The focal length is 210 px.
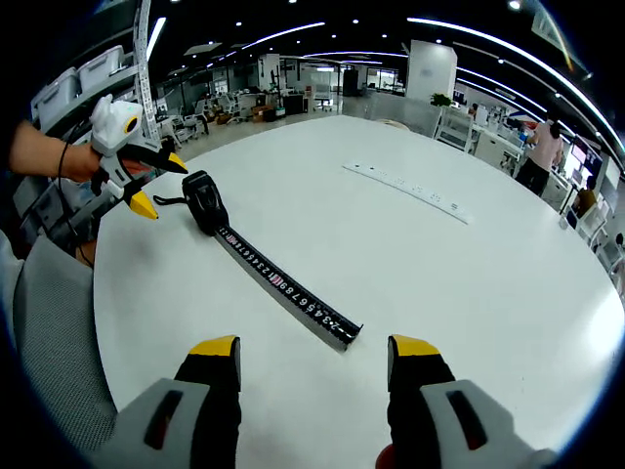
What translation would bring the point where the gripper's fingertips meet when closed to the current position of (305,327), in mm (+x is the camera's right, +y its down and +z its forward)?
(-14, 25, 69)

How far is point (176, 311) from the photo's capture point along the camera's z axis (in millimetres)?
199

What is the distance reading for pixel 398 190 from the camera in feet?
1.25

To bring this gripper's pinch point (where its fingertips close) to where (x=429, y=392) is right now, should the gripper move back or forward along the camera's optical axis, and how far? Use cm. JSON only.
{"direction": "back", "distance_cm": 7.5}

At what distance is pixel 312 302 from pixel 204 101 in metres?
5.27

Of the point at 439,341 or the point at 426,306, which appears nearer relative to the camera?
the point at 439,341

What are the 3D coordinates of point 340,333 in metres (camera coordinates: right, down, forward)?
(0.023, 0.085, 0.175)

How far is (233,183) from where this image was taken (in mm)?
404

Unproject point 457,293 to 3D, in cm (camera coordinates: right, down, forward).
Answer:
(18.1, 6.7, 21.2)

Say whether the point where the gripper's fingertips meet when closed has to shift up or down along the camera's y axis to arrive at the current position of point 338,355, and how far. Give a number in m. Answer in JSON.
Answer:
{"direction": "down", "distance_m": 0.046}

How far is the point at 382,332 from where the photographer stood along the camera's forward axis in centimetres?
18.8

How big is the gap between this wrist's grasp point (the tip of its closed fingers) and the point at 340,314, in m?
0.07

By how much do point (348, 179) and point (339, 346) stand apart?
12.73 inches

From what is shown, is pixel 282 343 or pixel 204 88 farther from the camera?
pixel 204 88

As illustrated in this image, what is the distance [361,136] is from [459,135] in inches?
83.92

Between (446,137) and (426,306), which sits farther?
(446,137)

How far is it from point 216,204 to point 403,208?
0.30 meters

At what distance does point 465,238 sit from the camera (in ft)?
0.92

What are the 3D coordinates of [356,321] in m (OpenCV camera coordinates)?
(0.043, 0.083, 0.198)

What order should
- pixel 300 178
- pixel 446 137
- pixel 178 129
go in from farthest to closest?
pixel 178 129, pixel 446 137, pixel 300 178

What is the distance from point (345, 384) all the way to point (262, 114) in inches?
189.73

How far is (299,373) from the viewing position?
6.33 inches

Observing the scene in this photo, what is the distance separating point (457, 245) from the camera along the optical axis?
271 mm

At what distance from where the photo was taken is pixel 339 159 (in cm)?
47.9

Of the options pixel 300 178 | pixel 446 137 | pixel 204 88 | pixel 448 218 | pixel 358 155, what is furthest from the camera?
pixel 204 88

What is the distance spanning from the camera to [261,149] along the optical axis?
547 mm

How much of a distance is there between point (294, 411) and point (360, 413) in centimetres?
5.8
